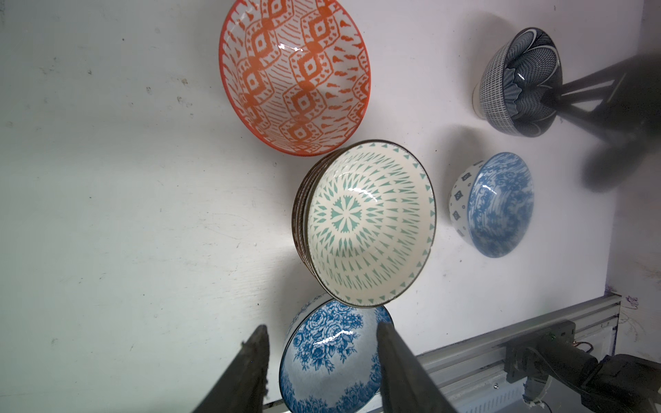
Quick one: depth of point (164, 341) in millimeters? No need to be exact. 210
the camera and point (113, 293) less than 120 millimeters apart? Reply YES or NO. NO
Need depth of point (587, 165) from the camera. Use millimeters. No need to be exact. 441
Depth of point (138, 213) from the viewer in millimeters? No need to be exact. 194
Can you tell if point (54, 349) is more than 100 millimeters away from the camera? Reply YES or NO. YES
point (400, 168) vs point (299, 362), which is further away point (299, 362)
